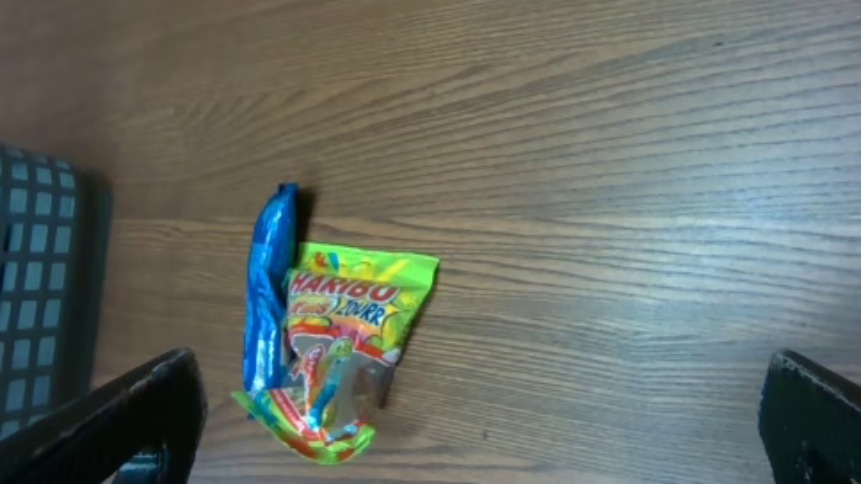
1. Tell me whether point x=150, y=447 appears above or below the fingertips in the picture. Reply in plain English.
In the picture, point x=150, y=447 is below the fingertips.
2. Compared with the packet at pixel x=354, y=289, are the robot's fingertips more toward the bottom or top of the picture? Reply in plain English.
The robot's fingertips are closer to the bottom edge than the packet at pixel x=354, y=289.
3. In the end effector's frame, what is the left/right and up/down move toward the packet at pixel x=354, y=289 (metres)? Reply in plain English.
It's 0.096 m to the left and 0.192 m down in the gripper's frame.
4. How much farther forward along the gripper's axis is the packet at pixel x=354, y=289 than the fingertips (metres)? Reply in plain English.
The packet at pixel x=354, y=289: 0.287 m.
